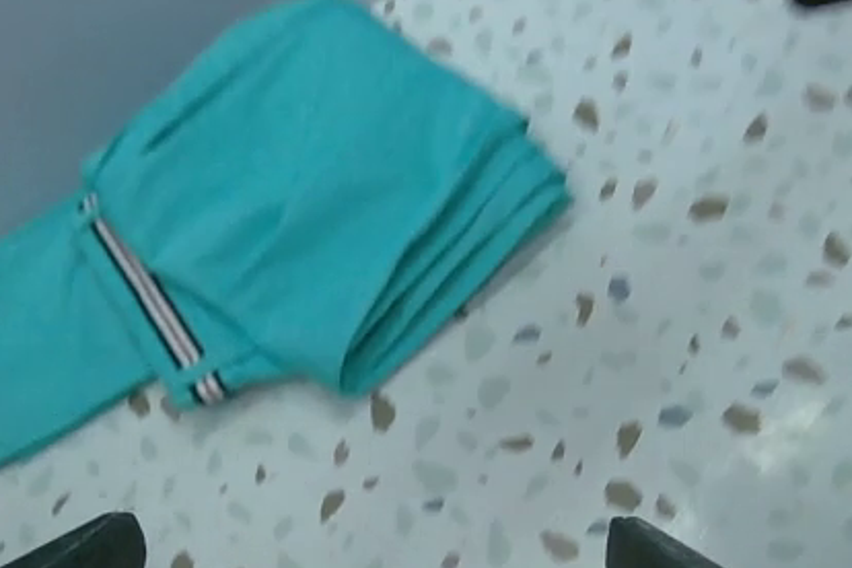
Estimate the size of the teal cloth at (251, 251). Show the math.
Physical span ~ 36.1 cm
Endpoints: (9, 460), (457, 75)
Span in pixels = sqrt((457 - 9)**2 + (460 - 75)**2) = 591 px
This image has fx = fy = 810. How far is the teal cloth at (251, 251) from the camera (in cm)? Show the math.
Depth = focal length * physical span / span in pixels = 810 * 36.1 / 591 = 49.5 cm
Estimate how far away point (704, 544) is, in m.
0.382
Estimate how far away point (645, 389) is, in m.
0.420
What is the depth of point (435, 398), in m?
0.446
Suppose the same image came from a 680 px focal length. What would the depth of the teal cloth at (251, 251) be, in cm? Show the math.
Depth = focal length * physical span / span in pixels = 680 * 36.1 / 591 = 41.5 cm
